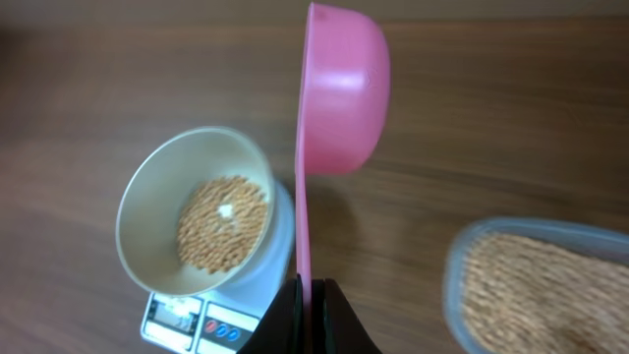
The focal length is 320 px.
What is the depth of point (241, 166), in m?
0.364
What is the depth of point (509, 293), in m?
0.256
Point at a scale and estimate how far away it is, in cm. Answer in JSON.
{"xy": [203, 324], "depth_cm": 34.4}
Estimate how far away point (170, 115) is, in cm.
50.1
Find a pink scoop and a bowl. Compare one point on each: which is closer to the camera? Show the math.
Pink scoop: pixel (346, 70), depth ≈ 11.1 cm
Bowl: pixel (210, 152), depth ≈ 35.9 cm
Depths: 11.1 < 35.9
Closer: pink scoop
